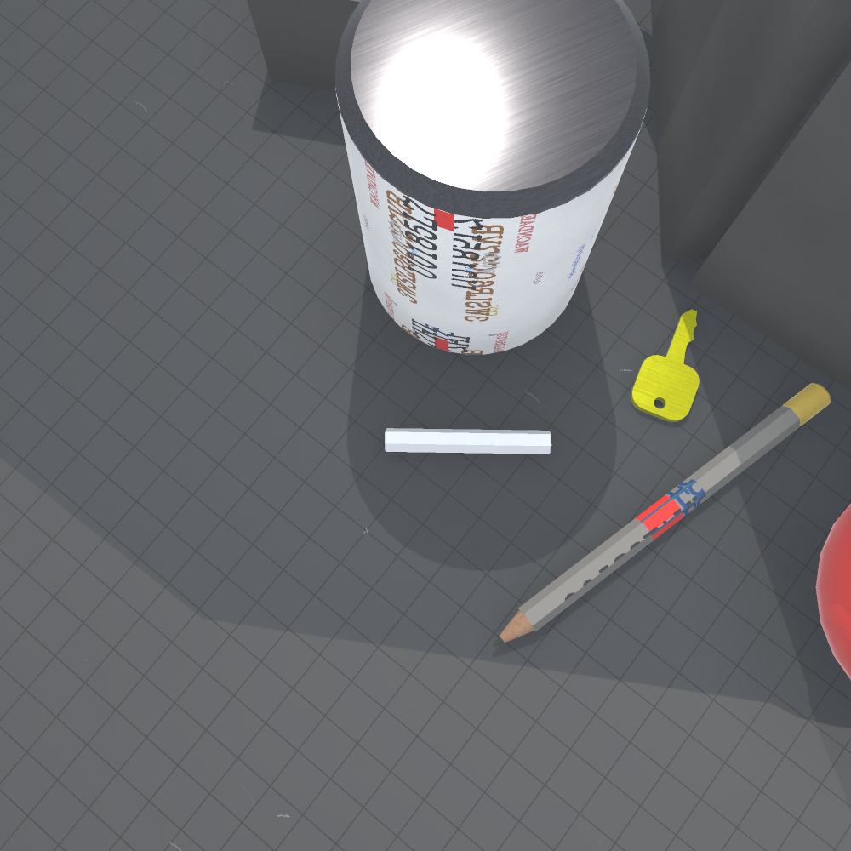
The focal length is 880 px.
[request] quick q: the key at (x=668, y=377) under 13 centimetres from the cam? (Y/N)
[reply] N.
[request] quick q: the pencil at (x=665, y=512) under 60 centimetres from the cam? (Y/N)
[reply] Y.
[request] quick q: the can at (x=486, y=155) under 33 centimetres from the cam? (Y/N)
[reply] Y.
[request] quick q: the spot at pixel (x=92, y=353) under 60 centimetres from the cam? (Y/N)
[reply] Y.
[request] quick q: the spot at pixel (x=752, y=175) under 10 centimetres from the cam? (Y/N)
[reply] N.
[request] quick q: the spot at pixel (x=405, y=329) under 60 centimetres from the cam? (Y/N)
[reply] Y.
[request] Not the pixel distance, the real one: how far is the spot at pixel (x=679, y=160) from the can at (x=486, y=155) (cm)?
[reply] 11.5
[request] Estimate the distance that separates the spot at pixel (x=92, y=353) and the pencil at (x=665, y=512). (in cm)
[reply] 20.0
